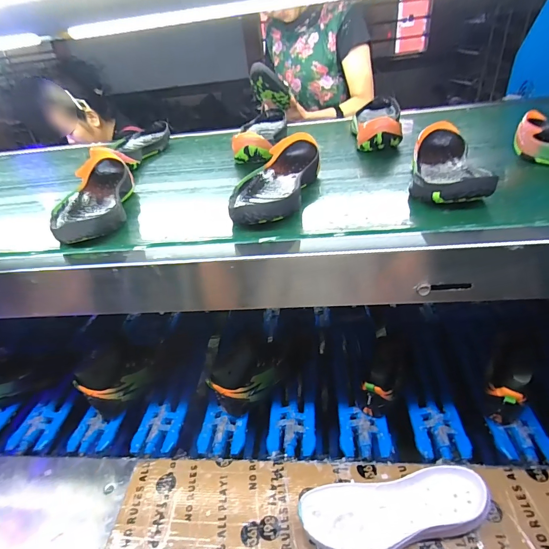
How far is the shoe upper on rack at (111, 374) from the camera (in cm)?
77.3
